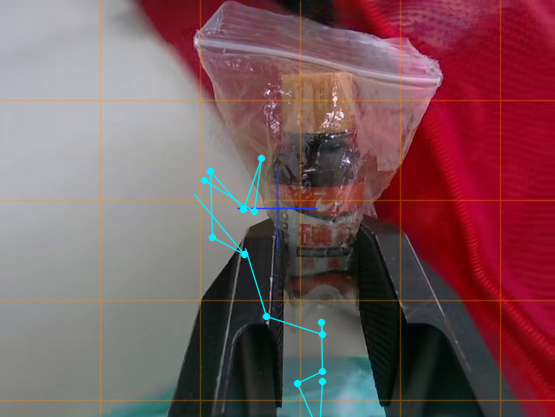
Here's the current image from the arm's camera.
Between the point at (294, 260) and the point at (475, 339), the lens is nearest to the point at (475, 339).
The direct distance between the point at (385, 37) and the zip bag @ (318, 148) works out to 0.083 metres.
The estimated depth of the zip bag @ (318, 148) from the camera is 0.072 metres.
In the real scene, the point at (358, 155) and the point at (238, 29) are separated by 0.044 metres, point to point.
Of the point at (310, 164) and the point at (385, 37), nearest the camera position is the point at (310, 164).
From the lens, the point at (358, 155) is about 0.073 metres away.
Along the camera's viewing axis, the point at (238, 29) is 0.083 metres out.
